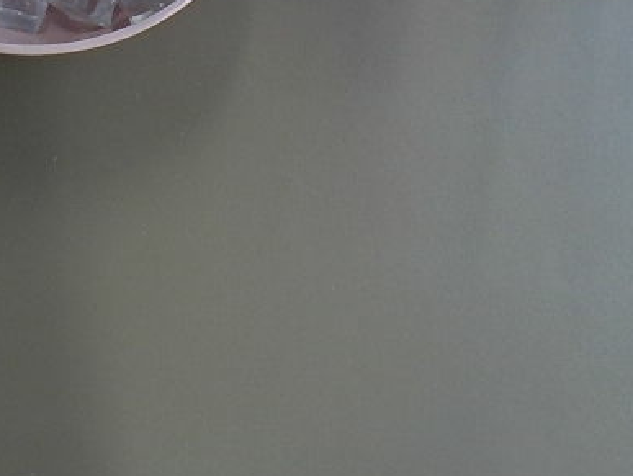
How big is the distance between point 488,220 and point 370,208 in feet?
0.21

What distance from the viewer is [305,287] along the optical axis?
1.308ft

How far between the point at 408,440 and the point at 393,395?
0.089 ft

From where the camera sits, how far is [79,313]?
38.1cm

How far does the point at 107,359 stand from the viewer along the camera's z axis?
1.265ft

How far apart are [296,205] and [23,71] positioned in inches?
5.95

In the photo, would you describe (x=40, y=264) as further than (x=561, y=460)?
No

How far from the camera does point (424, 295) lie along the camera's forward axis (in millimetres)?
410

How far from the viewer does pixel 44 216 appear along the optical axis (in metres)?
0.37

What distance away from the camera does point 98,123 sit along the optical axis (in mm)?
374

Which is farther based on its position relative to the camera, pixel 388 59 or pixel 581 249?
pixel 581 249

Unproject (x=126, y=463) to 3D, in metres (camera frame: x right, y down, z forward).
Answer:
(-0.099, 0.118, 0.392)

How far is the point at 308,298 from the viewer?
0.40 m

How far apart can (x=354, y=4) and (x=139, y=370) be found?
8.62 inches

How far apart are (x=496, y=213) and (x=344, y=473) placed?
0.534ft

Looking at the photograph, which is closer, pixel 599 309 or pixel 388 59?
pixel 388 59

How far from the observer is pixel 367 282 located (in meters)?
0.40

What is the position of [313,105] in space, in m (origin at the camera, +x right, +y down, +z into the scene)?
(-0.002, -0.068, 0.390)

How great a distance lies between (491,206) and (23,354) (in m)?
0.26

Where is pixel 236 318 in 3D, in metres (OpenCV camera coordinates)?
(-0.042, 0.042, 0.394)

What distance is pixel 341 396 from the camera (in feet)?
1.34
